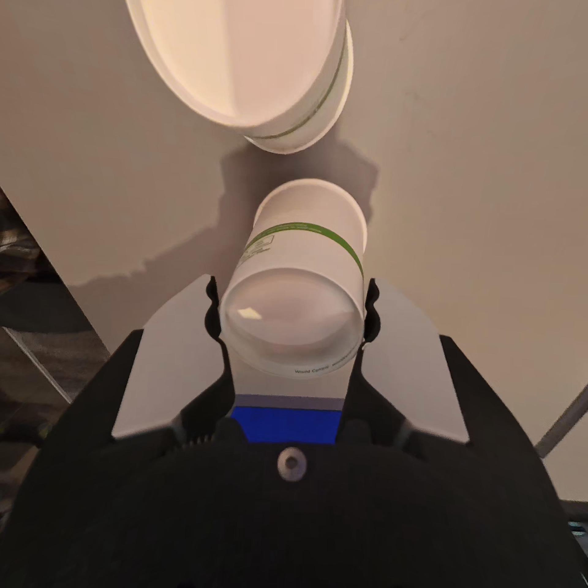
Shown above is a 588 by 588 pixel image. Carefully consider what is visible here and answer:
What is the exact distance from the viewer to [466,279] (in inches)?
8.89

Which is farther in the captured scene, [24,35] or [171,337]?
[24,35]

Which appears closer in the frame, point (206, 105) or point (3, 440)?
point (206, 105)

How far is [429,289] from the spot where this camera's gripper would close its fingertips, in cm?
15.7

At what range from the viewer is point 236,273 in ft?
0.344

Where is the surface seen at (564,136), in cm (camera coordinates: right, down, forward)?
(18.0, -10.5, 16.4)

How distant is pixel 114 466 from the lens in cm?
5.2

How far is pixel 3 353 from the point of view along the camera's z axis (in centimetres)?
156.9

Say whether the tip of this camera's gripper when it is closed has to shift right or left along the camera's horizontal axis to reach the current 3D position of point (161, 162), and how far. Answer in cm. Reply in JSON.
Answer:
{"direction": "left", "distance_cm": 10.6}

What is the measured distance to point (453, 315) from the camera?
0.812ft

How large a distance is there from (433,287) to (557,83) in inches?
5.92

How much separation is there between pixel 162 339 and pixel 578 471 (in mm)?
615

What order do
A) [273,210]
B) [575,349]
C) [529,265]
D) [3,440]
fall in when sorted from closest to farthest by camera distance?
[273,210] < [529,265] < [575,349] < [3,440]

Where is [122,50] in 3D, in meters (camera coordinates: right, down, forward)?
(-0.112, -0.159, 0.161)

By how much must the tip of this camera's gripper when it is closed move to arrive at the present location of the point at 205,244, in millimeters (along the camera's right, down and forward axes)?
(-83, -37, 87)

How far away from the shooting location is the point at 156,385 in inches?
2.68

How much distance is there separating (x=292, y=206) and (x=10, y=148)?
24.8 cm

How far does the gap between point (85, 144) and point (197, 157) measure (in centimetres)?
8.9

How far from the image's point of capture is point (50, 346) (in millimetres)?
1491

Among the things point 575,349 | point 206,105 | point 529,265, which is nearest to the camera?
point 206,105

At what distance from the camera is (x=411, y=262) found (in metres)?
0.222

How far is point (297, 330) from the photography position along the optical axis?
10.9 cm

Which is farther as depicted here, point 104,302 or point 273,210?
point 104,302

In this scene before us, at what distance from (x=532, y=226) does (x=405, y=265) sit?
0.096 m

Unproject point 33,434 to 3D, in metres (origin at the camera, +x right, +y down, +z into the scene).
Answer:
(-1.974, 1.061, 1.868)

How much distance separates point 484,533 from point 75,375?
2.207 metres

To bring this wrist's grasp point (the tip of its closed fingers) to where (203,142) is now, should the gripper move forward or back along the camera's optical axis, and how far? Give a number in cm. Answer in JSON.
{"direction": "forward", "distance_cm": 4.2}
